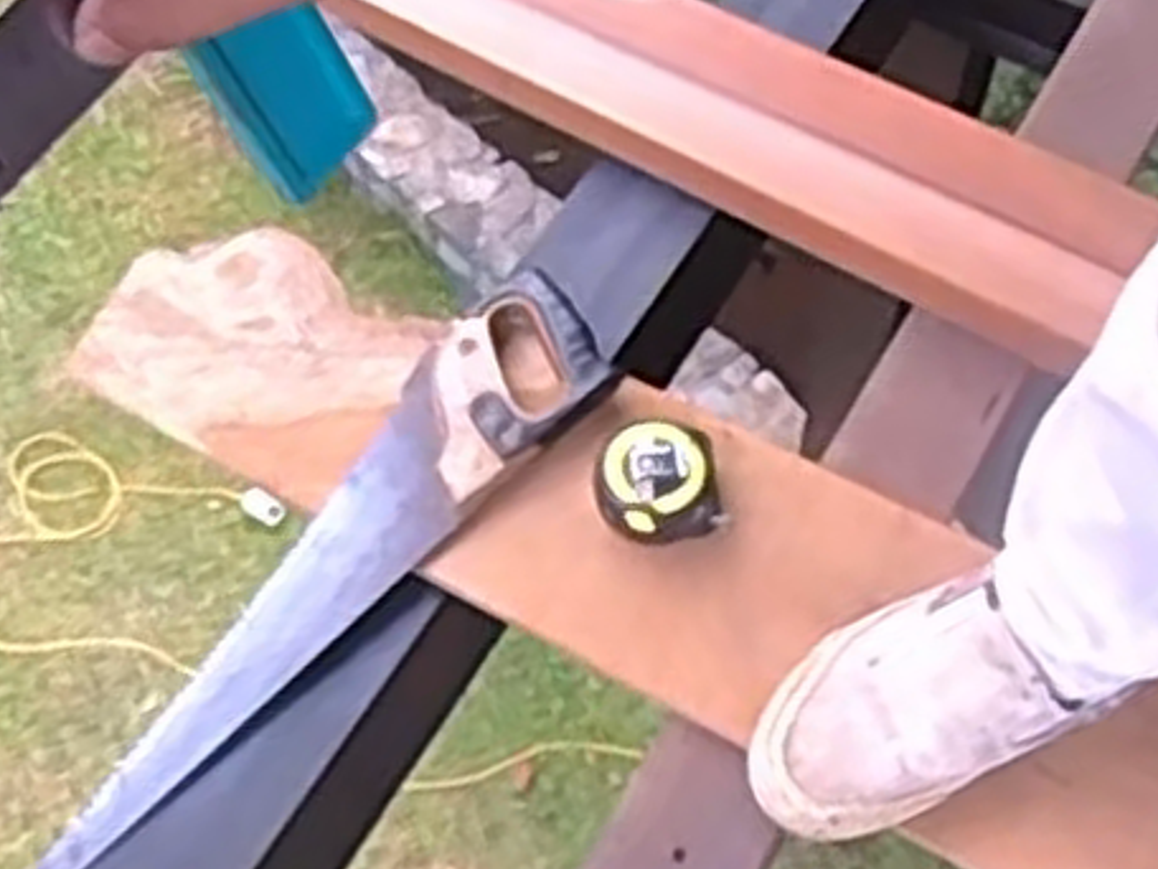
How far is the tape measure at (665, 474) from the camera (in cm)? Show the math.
Edge pixels: (592, 482), (719, 482)
True span ≈ 8.0 cm
Span in pixels = 719 - 592 = 127 px
Focal length ≈ 1640 px
Distance from the camera = focal length * true span / span in pixels = 1640 * 8.0 / 127 = 103.3 cm
